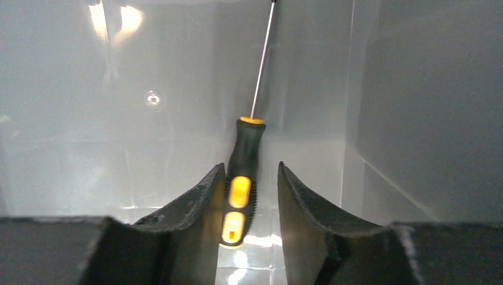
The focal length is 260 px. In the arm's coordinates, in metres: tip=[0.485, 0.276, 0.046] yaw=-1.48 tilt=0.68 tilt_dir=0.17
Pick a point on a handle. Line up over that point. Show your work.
Handle: pixel (244, 154)
Spot straight below the gripper: (250, 171)
Gap right in the picture ≈ -0.004 m
Gap up in the picture ≈ 0.009 m
Picture right, in the arm's axes = (cos(yaw), sin(yaw)) = (cos(-1.48), sin(-1.48)) = (0.091, -0.996)
Picture up, in the arm's axes = (-sin(yaw), cos(yaw)) = (0.996, 0.091)
Move = gap right × picture right + gap up × picture up = -0.004 × (0.091, -0.996) + 0.009 × (0.996, 0.091) = (0.009, 0.005) m
New position = tip + move = (0.485, 0.276) + (0.009, 0.005) = (0.494, 0.281) m
Distance to move = √(0.009² + 0.005²) = 0.010 m
Lined up before the move (within 0.02 m)? 0.010 < 0.02, so yes
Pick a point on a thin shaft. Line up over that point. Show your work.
Thin shaft: pixel (263, 59)
Spot straight below the gripper: (250, 171)
Gap right in the picture ≈ 0.006 m
Gap up in the picture ≈ 0.065 m
Picture right, in the arm's axes = (cos(yaw), sin(yaw)) = (cos(-1.48), sin(-1.48)) = (0.091, -0.996)
Picture up, in the arm's axes = (-sin(yaw), cos(yaw)) = (0.996, 0.091)
Move = gap right × picture right + gap up × picture up = 0.006 × (0.091, -0.996) + 0.065 × (0.996, 0.091) = (0.065, 0.000) m
New position = tip + move = (0.485, 0.276) + (0.065, 0.000) = (0.550, 0.276) m
Distance to move = √(0.065² + 0.000²) = 0.065 m
Lined up before the move (within 0.02 m)? 0.065 ≥ 0.02, so no
